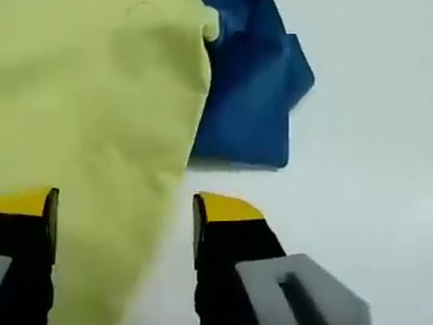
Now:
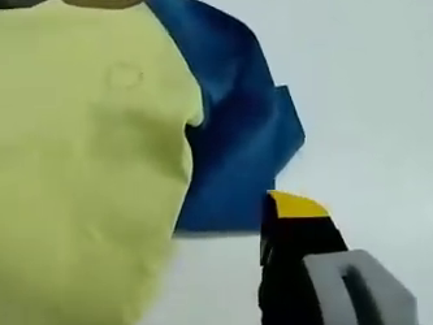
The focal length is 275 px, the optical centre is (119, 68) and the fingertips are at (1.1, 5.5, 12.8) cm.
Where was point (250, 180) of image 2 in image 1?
[261, 110]
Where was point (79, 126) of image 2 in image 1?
[97, 55]
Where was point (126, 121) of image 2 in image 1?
[145, 50]
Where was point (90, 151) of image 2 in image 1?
[106, 79]
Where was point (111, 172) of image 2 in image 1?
[127, 97]
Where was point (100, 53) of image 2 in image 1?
out of view
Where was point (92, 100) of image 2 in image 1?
[111, 33]
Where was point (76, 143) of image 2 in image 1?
[92, 71]
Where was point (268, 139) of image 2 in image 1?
[280, 73]
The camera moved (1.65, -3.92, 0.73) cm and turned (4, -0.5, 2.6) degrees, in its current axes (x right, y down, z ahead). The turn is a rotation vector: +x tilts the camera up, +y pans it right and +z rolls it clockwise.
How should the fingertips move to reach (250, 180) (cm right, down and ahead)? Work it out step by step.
Same point in image 1: (261, 110)
Lens distortion: too large to triangulate
Depth ≈ 15.3 cm
Right of the camera ≈ 8.4 cm
Down from the camera ≈ 7.3 cm
Offset = (right, down, depth) - fingertips = (8.4, 7.3, 15.3) - (1.1, 5.5, 12.8) = (7.3, 1.8, 2.5) cm
Between the fingers? no
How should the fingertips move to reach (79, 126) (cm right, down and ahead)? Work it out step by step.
Same point in image 1: (97, 55)
Lens distortion: small
Corrected for the turn = (97, 55) rotated by (-4, 0.5, -2.6) degrees = (99, 75)
Disparity in y = 75 - 126 = -51 px
Pixels from centre = 75 - 68 = 7 px
Depth = (focal length · move down - pixels from centre · move ahead) / disparity = (275 · (-3.92) - 7 · 0.73) / (-51) = (-1078 - 5.11) / (-51) = -1083.11 / (-51) = 21.2 cm
Right of the camera ≈ -3.2 cm
Down from the camera ≈ 4.7 cm
Offset = (right, down, depth) - fingertips = (-3.2, 4.7, 21.2) - (1.1, 5.5, 12.8) = (-4.3, -0.8, 8.4) cm
Between the fingers? no
